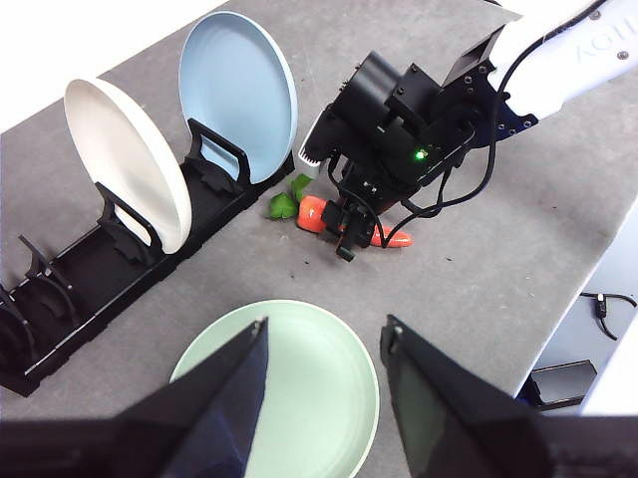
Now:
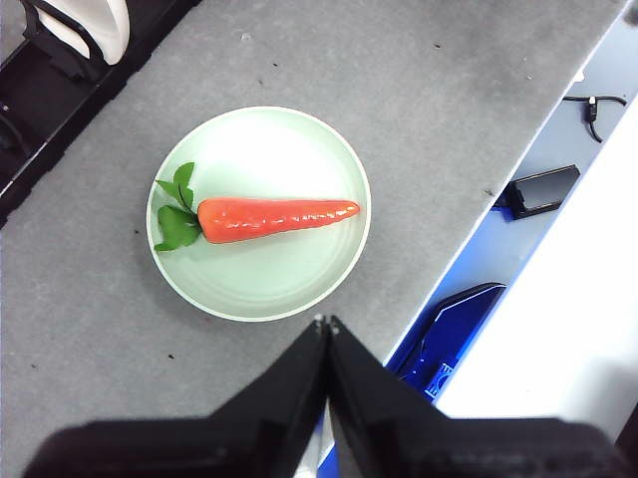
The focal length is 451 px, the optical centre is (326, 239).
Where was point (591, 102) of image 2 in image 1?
[600, 299]
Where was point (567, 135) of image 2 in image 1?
[579, 329]
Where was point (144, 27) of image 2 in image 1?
[200, 224]
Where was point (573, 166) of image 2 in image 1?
[588, 362]
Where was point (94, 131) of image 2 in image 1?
[138, 308]
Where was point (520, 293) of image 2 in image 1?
out of view
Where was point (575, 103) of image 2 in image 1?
[584, 298]
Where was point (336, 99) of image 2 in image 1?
[358, 297]
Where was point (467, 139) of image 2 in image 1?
[477, 347]
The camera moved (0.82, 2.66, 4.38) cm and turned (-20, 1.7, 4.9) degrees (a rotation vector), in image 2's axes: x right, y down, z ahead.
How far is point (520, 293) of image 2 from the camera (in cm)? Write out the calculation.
Same point in image 1: out of view, so can't triangulate
Depth ≈ 37.7 cm
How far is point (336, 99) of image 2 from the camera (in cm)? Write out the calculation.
Same point in image 1: (358, 297)
Lens distortion: small
With the camera's turn undone = (358, 297) rotated by (20, -1.7, -4.9) degrees = (343, 135)
Shift in y = 135 - 99 = 36 px
Pixels from centre = 135 - 239 = -104 px
Depth = (focal length × move down - pixels from centre × move ahead) / shift = (451 × 2.66 - (-104) × 4.38) / 36 = (1199.66 - (-455.52)) / 36 = 1655.18 / 36 = 46.0 cm
